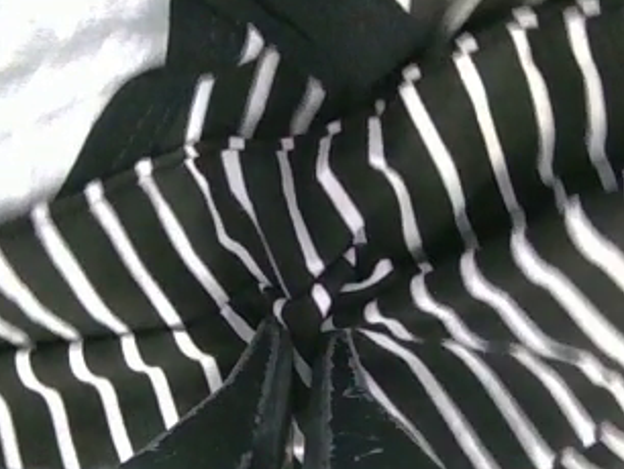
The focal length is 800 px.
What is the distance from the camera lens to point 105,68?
148 mm

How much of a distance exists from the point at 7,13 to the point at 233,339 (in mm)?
74

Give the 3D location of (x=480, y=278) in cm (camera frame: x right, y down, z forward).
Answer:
(3.2, 0.8, 15.0)

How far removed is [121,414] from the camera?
0.544 ft

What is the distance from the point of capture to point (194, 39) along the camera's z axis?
146 mm

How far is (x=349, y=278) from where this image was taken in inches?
6.24

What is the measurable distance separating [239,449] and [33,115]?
9.0cm

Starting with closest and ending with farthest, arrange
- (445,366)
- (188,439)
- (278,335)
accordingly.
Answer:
(188,439) < (278,335) < (445,366)

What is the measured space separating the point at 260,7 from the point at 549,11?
5.2 centimetres

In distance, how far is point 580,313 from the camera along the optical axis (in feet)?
0.482

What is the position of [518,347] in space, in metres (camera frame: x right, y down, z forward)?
(0.041, 0.022, 0.155)

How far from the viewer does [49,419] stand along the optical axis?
16.8 cm

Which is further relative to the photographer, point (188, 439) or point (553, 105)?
point (553, 105)

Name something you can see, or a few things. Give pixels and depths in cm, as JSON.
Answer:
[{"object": "striped cloth", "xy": [549, 141], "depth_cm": 14.6}]

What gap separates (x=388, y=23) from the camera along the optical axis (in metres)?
0.143

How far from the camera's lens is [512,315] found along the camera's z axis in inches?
5.92

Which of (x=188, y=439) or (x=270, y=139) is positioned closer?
(x=188, y=439)

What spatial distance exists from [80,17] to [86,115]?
0.018 meters
